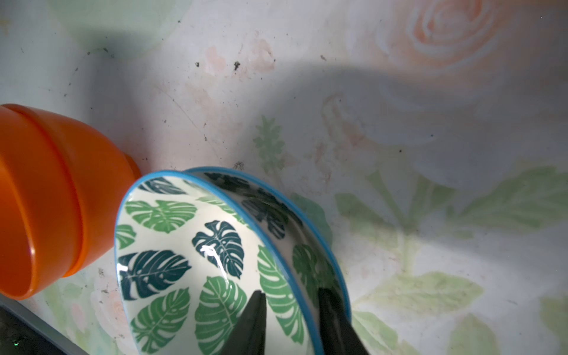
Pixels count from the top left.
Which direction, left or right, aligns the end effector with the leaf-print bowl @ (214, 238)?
Left
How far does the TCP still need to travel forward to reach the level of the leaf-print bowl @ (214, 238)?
1.8 inches
